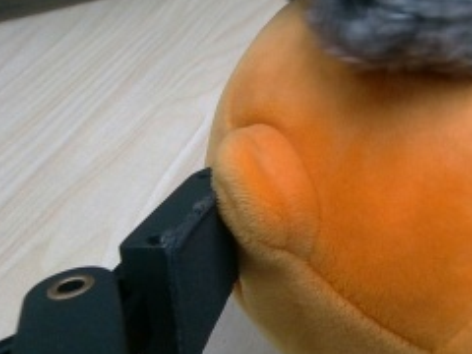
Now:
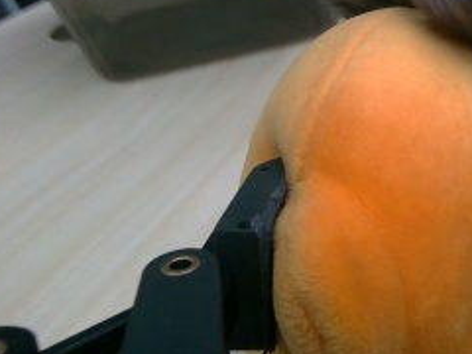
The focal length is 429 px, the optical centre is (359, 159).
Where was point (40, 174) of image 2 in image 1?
out of view
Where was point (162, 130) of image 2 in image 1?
[36, 74]
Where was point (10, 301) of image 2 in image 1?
out of view
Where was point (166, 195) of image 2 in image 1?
[39, 144]
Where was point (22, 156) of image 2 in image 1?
out of view
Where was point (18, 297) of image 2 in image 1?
out of view
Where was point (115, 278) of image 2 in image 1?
out of view
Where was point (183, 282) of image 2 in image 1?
on the gripper
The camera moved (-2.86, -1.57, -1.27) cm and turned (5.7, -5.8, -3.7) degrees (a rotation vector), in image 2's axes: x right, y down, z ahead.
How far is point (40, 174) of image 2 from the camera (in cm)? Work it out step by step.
Match in image 1: out of view, so can't triangulate
Depth by eye ≈ 25.5 cm
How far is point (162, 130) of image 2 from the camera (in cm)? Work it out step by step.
Match in image 1: (36, 74)
Lens distortion: small
Without the rotation = (36, 74) rotated by (-5.7, 5.8, 3.7) degrees = (108, 104)
Parallax in x = 108 − 162 = -54 px
Pixels from centre = 108 − 359 = -251 px
Depth = (focal length × move right − pixels from centre × move ahead) / parallax = (429 × (-2.86) − (-251) × (-1.27)) / (-54) = (-1226.94 − 318.77) / (-54) = -1545.71 / (-54) = 28.6 cm
